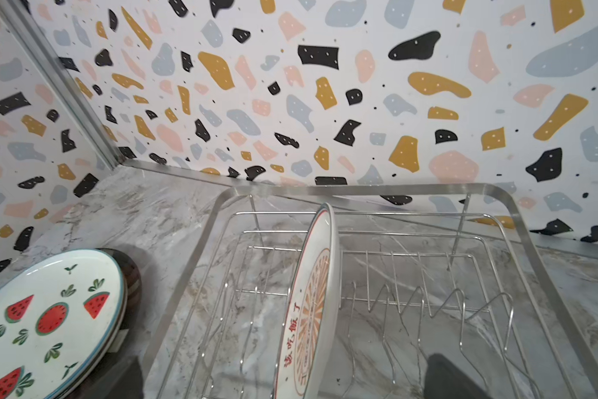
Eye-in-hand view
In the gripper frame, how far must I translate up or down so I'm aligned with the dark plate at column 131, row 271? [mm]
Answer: down 168 millimeters
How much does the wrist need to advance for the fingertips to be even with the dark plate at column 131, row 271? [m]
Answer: 0.259 meters
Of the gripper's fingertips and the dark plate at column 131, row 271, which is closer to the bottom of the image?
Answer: the gripper's fingertips
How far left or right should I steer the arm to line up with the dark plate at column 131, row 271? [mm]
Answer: left 208 millimeters
